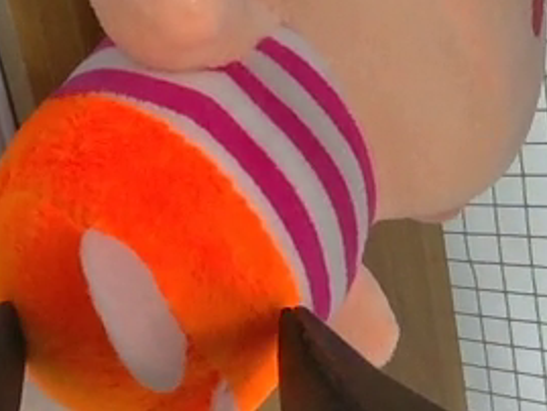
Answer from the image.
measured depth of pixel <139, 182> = 13.5 centimeters
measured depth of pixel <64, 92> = 14.5 centimeters
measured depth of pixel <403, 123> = 18.5 centimeters
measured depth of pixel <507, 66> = 19.8 centimeters
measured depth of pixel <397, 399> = 9.9 centimeters
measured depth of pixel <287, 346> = 13.7 centimeters
